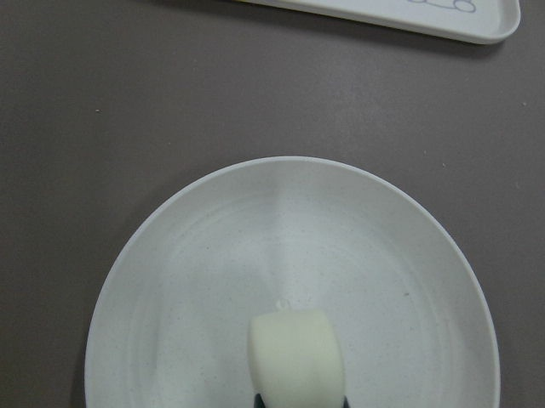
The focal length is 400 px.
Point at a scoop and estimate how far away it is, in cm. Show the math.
Pixel: (294, 348)
Endpoints: (249, 364), (341, 357)
Size in pixels = √((341 − 249)² + (364 − 357)²) = 92 px
Physical size ≈ 3.0 cm
Depth = focal length × physical size ÷ size in pixels = 400 × 3.0 ÷ 92 = 13.0 cm
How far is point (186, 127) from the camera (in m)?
0.248
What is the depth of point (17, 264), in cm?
20.9
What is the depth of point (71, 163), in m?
0.230
